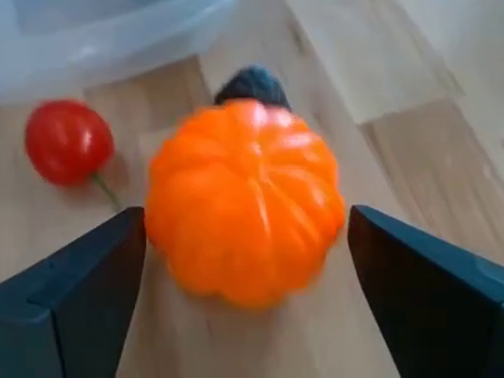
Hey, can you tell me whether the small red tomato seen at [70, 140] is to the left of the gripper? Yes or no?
yes
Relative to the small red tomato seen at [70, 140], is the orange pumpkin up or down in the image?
down
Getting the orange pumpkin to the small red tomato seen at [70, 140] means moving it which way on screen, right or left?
left
